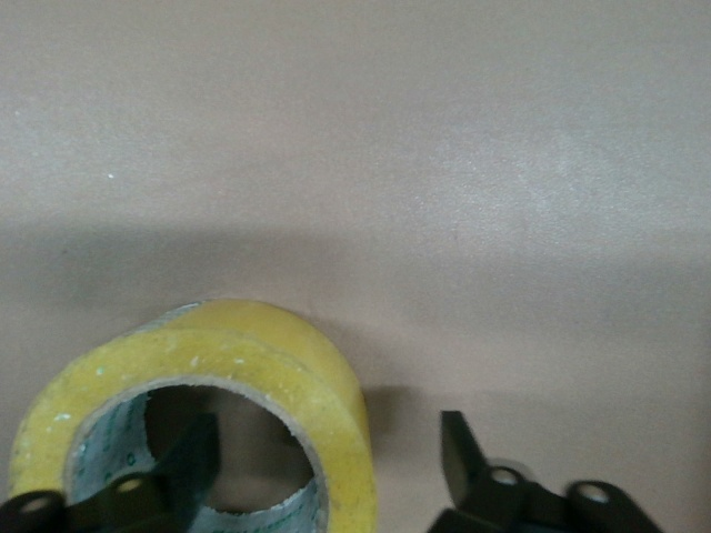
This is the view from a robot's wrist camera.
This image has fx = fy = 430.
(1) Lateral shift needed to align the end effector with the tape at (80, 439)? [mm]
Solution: Left by 72 mm
